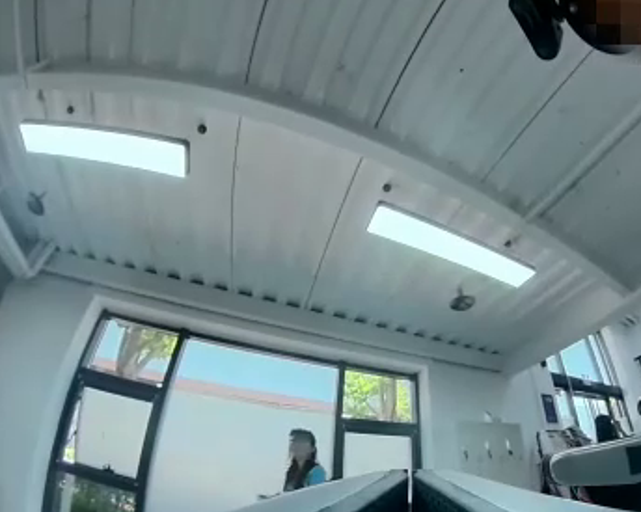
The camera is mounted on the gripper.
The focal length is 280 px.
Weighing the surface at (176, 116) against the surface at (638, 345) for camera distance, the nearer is the surface at (176, 116).
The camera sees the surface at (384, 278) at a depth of 2.38m.
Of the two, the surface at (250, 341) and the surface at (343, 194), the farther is the surface at (250, 341).
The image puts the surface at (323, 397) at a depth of 2.72m.
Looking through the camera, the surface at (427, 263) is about 2.17m away.
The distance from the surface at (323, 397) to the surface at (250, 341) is 0.95m.
